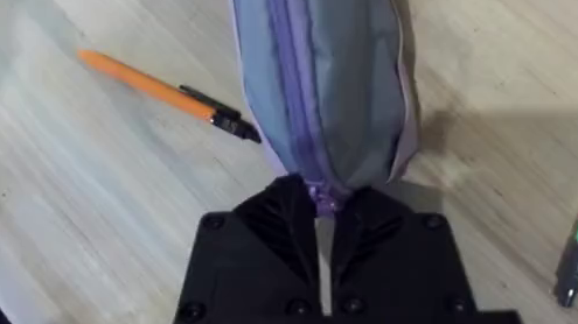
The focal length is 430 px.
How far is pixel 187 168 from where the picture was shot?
0.29 meters

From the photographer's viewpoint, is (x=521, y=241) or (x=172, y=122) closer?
(x=521, y=241)

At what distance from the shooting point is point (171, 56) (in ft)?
0.93

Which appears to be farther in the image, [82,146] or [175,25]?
[82,146]

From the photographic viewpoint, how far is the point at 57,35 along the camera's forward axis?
12.40 inches

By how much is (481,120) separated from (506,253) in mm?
71

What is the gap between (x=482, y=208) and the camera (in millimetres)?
220

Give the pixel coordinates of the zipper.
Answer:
(291,57)

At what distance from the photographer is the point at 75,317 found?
0.34m

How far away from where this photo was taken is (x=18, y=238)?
34.9cm

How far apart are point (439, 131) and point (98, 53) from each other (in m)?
0.23

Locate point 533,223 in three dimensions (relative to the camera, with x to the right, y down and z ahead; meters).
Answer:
(0.125, 0.032, 0.212)

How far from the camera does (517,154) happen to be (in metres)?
0.21

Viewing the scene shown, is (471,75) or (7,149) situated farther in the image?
(7,149)

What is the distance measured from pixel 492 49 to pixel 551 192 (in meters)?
0.08

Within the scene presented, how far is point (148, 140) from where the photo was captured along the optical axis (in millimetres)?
295

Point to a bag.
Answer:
[333, 63]

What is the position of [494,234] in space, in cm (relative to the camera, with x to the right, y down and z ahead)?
(10.9, 3.9, 21.9)
